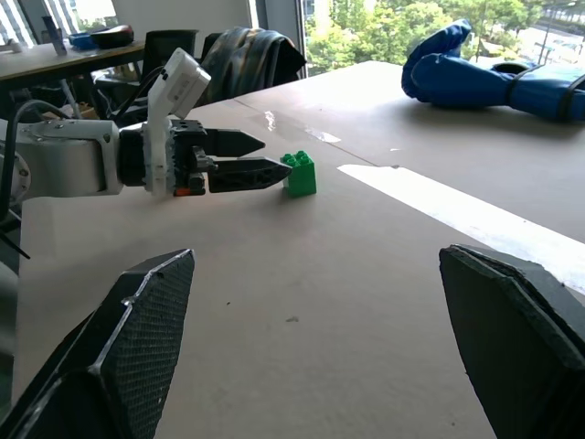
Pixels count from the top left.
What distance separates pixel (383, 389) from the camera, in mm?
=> 214 millimeters
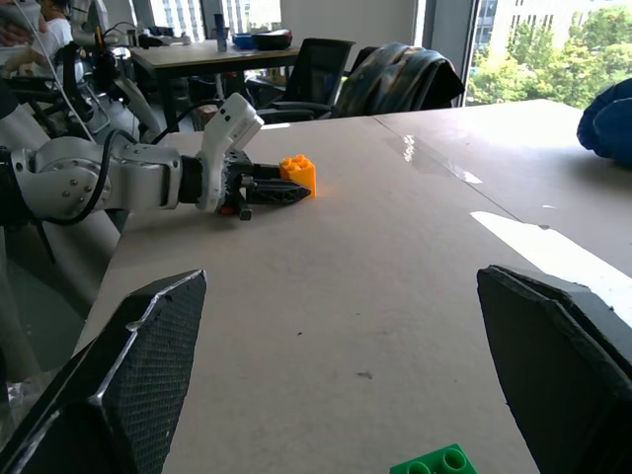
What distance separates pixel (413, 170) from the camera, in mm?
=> 512 millimeters
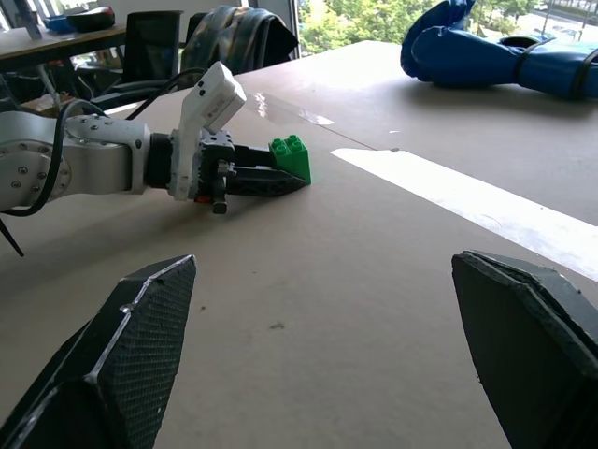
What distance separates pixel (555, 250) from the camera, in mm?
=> 251 millimeters
